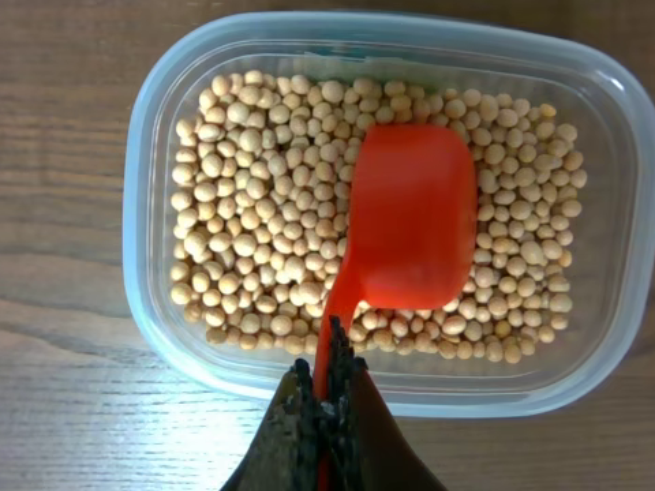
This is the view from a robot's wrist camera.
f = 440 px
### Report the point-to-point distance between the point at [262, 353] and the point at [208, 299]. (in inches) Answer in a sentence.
A straight line from the point at [262, 353] to the point at [208, 299] would be 1.0 inches long.

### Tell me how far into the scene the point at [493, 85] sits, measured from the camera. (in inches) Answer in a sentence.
The point at [493, 85] has a depth from the camera of 5.8 inches.

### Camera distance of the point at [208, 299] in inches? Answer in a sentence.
Along the camera's viewing axis, the point at [208, 299] is 5.5 inches out.

